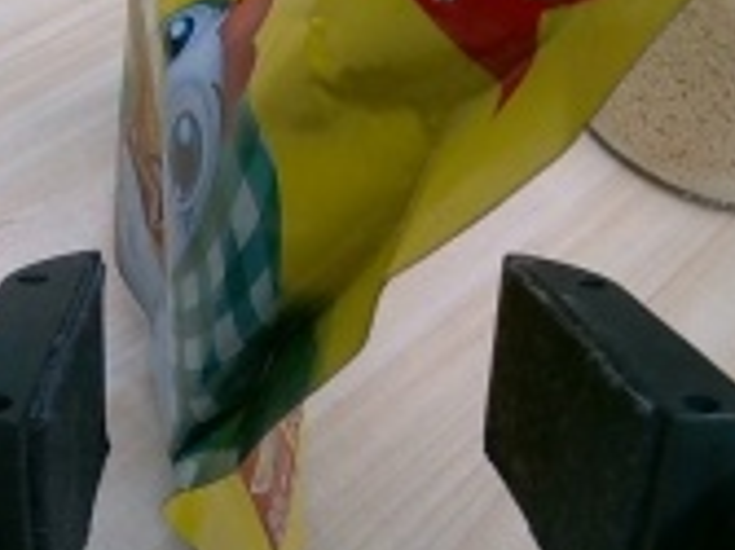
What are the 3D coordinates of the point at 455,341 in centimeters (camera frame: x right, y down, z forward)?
(1.8, 1.4, 20.4)

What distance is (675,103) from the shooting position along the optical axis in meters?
0.241

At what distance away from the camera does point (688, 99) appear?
0.240m

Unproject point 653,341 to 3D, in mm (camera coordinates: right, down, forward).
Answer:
(26, 6, 94)

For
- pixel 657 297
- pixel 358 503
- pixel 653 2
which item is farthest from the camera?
pixel 657 297

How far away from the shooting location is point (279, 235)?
0.297ft

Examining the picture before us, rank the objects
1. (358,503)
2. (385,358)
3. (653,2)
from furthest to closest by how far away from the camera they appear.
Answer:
(385,358) > (358,503) > (653,2)

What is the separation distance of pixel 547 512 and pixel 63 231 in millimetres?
127

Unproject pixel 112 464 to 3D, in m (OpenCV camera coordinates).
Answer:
(-0.045, 0.033, 0.163)

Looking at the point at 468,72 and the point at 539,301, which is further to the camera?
the point at 539,301

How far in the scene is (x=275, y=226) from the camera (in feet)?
0.297

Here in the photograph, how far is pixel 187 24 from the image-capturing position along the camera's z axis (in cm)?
10.2

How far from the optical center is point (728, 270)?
242 millimetres

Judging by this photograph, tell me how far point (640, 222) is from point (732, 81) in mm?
37

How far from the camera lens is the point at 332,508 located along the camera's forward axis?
0.170 meters

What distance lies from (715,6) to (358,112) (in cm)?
17.1

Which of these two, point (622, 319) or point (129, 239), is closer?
point (622, 319)

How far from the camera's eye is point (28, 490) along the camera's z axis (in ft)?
0.245

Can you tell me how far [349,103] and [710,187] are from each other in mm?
188

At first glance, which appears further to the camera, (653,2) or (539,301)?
(539,301)

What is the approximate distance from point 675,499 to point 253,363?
43 millimetres

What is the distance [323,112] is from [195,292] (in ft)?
0.094

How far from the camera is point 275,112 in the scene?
87 millimetres
